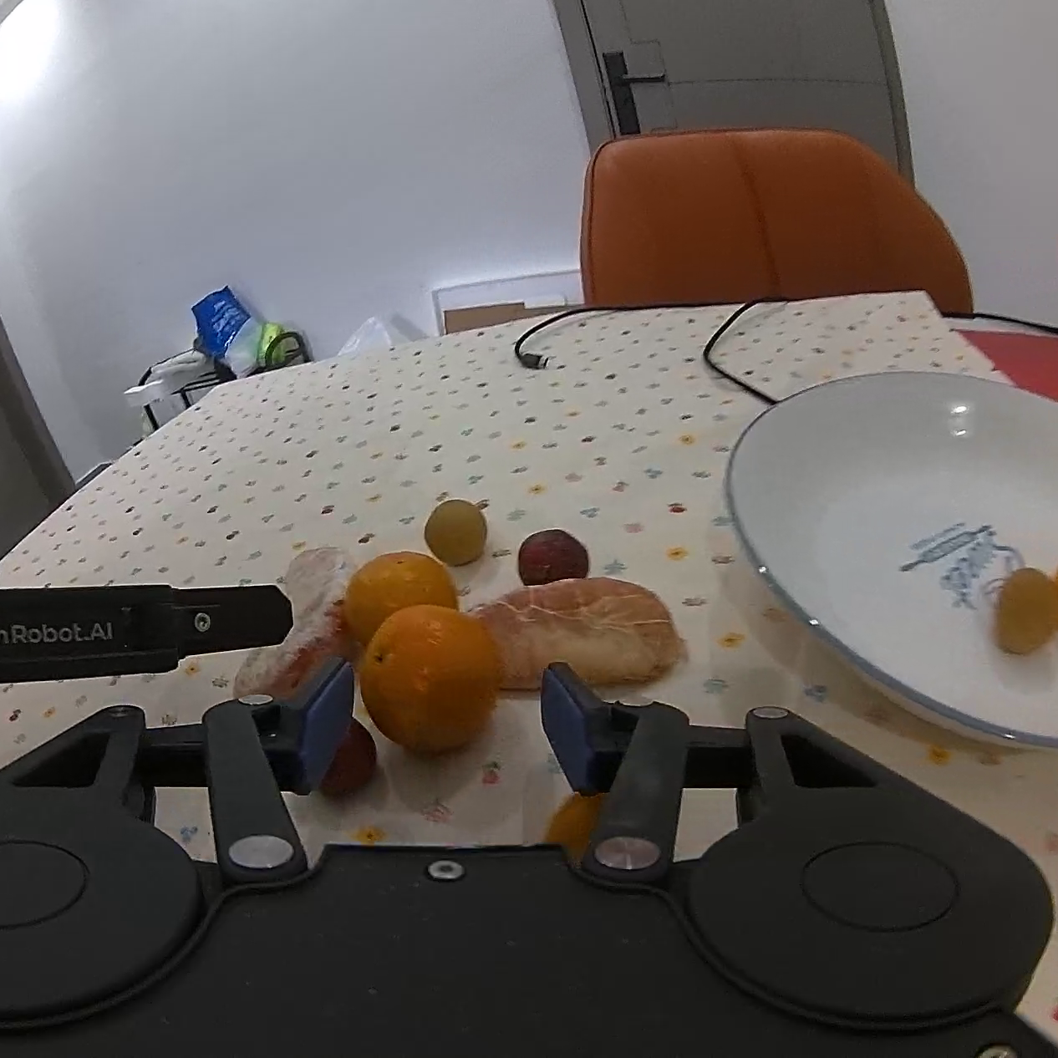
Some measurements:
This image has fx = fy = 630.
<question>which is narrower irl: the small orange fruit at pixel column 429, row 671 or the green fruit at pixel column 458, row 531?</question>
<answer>the green fruit</answer>
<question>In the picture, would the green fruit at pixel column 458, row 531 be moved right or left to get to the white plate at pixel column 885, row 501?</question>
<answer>right</answer>
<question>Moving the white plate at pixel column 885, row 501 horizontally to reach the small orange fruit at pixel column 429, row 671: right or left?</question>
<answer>left</answer>
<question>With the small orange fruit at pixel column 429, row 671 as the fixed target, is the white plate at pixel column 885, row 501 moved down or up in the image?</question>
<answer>down</answer>
